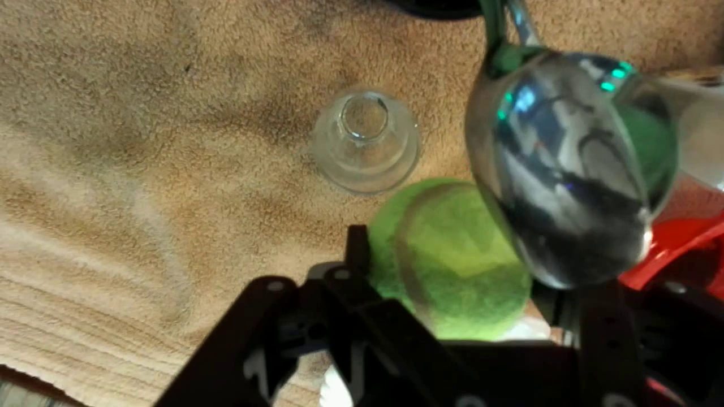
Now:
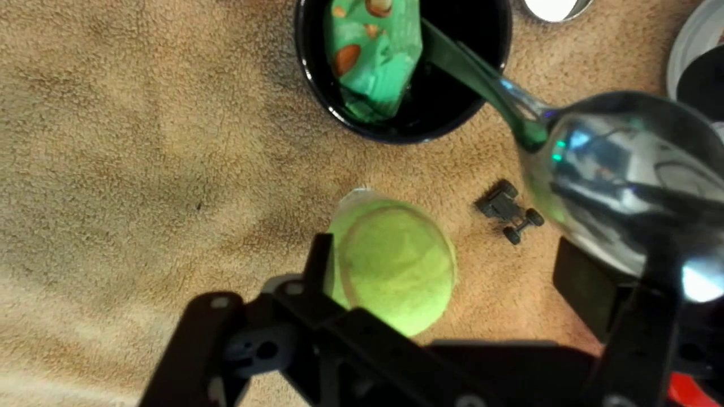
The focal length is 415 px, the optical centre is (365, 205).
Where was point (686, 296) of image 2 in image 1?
moved
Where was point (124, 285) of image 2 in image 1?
[97, 141]
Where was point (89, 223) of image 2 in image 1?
[65, 63]
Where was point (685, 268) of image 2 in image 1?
moved
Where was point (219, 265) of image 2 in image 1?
[201, 140]
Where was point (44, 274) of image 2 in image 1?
[13, 111]
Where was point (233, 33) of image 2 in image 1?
out of view
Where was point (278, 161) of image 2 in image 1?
[282, 36]
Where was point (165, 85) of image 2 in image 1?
out of view
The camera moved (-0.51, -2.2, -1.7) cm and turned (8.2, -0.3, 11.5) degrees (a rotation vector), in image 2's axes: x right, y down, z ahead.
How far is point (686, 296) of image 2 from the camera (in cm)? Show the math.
In image 1: it moved, so can't triangulate
Depth ≈ 10.9 cm
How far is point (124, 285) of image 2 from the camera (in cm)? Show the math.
In image 1: (97, 141)
Lens distortion: small
Without the rotation = (97, 141) rotated by (-8.2, 0.3, -11.5) degrees = (99, 255)
Parallax in y = 255 - 285 = -30 px
Pixels from centre = 255 - 205 = 50 px
Depth = (focal length * move down - pixels from centre * move ahead) / parallax = (415 * (-2.2) - 50 * (-1.7)) / (-30) = (-913 - (-85)) / (-30) = -828 / (-30) = 27.6 cm
